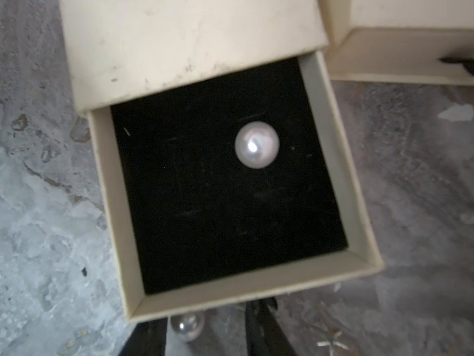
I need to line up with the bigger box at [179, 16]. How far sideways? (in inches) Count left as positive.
0.4
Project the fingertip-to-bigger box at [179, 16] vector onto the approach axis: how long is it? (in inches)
1.5
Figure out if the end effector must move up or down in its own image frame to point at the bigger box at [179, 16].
up
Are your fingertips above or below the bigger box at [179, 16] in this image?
below
